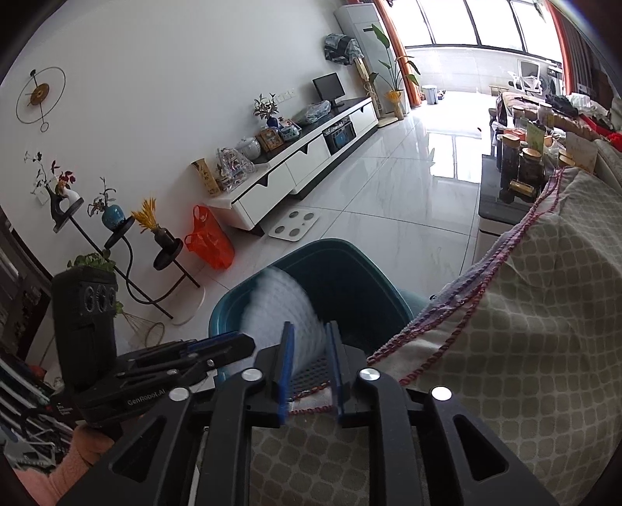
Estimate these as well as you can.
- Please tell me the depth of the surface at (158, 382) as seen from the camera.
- Roughly 10.1 cm
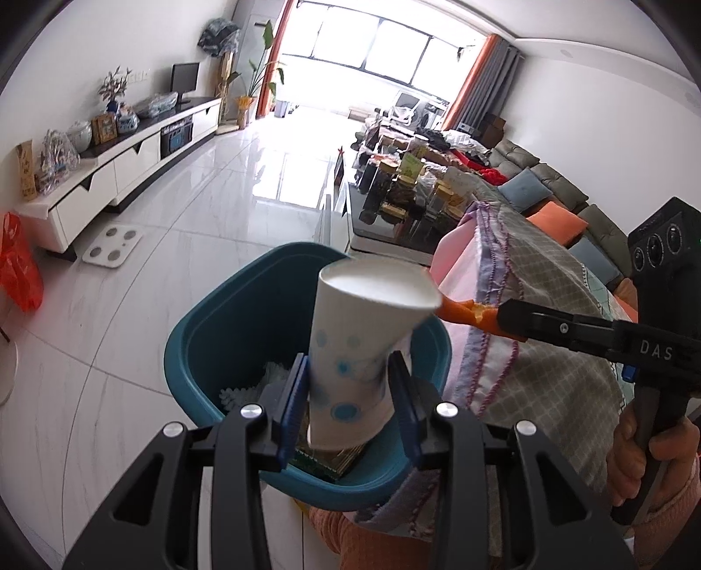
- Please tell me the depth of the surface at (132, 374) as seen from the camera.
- Roughly 62.5 cm
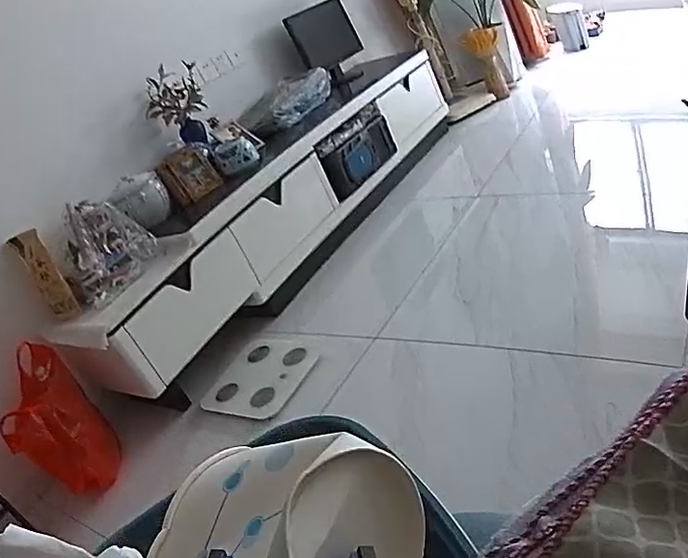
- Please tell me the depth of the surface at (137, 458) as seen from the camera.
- Roughly 149.0 cm
